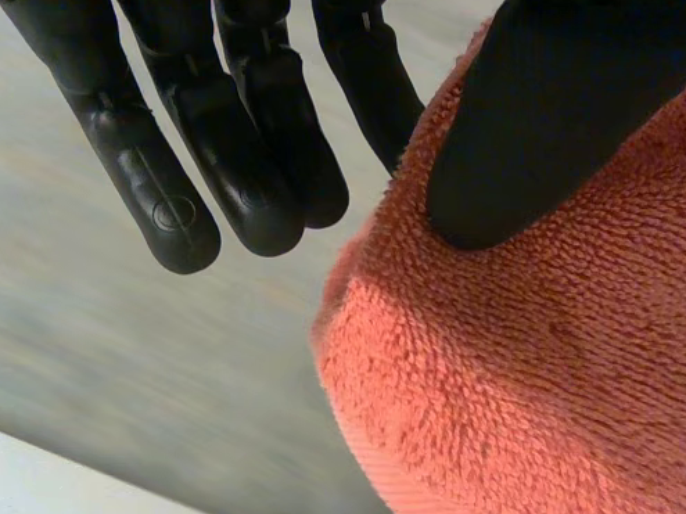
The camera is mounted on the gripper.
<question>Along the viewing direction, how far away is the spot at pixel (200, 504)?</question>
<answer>60.8 centimeters</answer>
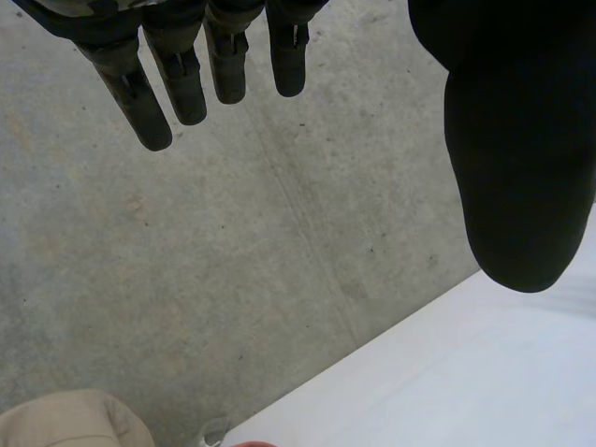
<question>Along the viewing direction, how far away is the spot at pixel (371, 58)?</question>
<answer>73.3 centimeters</answer>
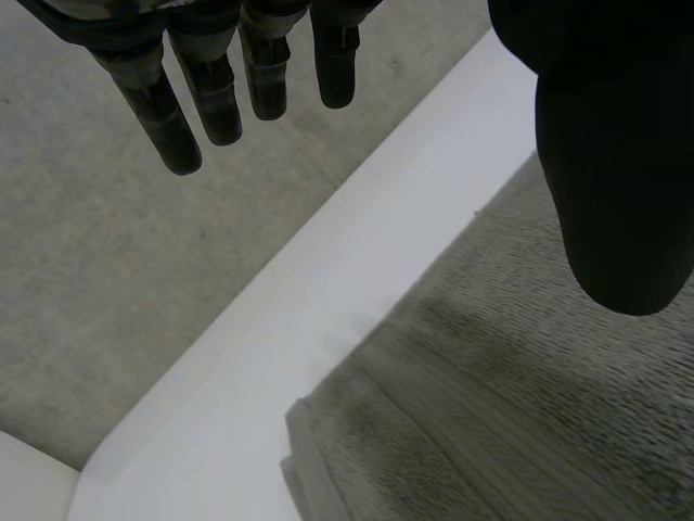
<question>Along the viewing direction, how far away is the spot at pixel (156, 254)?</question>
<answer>60.3 centimeters</answer>
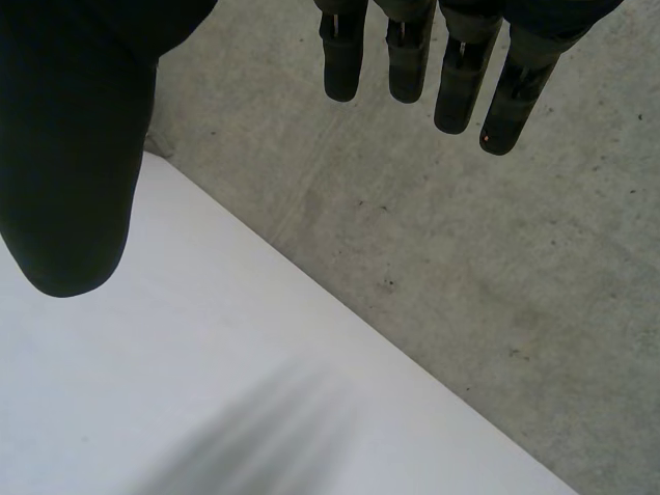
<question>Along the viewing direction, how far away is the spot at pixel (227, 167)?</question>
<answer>74.5 centimeters</answer>
